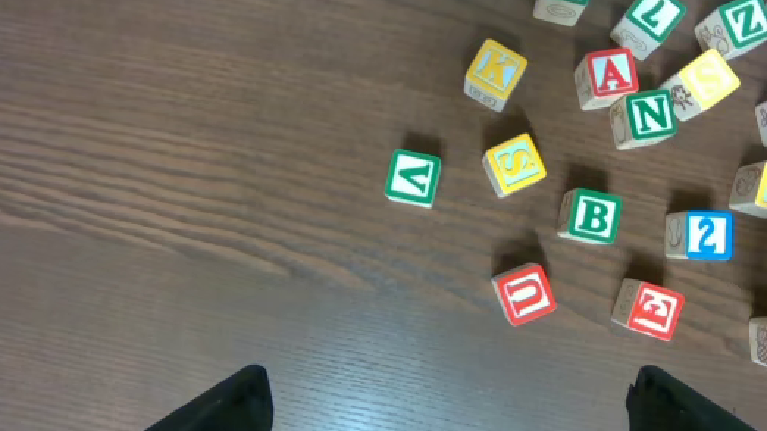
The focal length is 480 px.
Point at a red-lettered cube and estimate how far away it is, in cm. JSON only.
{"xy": [520, 284], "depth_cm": 29.5}
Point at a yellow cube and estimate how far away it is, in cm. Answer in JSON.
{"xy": [513, 165], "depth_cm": 29.8}
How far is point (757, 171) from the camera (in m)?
0.305
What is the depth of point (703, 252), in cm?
29.7
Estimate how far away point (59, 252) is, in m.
0.323
